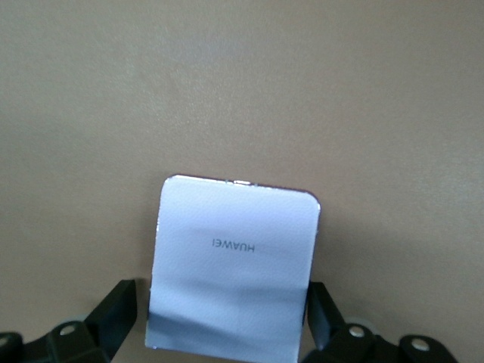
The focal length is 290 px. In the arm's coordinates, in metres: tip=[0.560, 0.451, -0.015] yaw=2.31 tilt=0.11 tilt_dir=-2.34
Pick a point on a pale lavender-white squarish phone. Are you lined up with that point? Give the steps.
Pale lavender-white squarish phone: pixel (231, 265)
Where the gripper would land: (224, 289)
Offset right in the image: about 0.005 m
Offset up in the image: about 0.022 m
Image right, in the arm's axes = (cos(yaw), sin(yaw)) = (cos(2.31), sin(2.31)) = (-0.674, 0.739)
Image up, in the arm's axes = (-sin(yaw), cos(yaw)) = (-0.739, -0.674)
Move = offset right * image right + offset up * image up = 0.005 * (-0.674, 0.739) + 0.022 * (-0.739, -0.674) = (-0.020, -0.011) m
Goal = tip + move = (0.560, 0.451) + (-0.020, -0.011) = (0.540, 0.440) m
Distance to move = sqrt((-0.020)^2 + (-0.011)^2) = 0.023 m
Lined up (within 0.02 m)? 0.023 >= 0.02, so no
